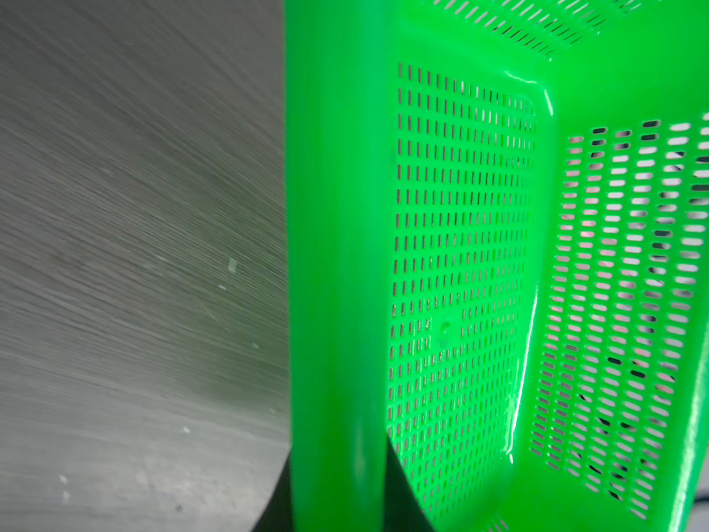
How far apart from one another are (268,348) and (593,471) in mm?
250

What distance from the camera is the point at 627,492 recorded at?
0.206 m

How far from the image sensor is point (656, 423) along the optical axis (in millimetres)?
198

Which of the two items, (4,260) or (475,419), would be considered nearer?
(4,260)

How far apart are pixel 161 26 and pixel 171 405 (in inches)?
10.28

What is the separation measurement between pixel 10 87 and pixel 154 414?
0.692ft

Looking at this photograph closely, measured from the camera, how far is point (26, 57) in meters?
0.162

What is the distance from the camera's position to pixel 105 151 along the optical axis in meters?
0.187

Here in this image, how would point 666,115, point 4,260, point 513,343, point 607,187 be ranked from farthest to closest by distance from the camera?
1. point 513,343
2. point 607,187
3. point 666,115
4. point 4,260

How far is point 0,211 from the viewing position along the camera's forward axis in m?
0.157

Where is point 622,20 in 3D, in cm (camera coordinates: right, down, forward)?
(14.5, -12.6, 16.9)

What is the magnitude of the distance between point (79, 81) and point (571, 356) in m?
0.379

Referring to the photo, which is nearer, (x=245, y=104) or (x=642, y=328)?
(x=642, y=328)

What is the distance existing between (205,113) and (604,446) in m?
0.362

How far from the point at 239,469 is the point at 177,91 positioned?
0.285 metres

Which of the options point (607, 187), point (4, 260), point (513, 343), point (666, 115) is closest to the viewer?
point (4, 260)

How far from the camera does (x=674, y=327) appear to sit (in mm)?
193

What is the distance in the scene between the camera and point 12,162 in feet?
0.523

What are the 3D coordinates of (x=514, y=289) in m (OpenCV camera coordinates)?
(0.116, 0.016, 0.229)

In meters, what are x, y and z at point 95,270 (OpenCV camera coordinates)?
(-0.170, 0.002, 0.185)

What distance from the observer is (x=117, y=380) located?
0.636 ft

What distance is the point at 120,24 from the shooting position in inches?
7.48
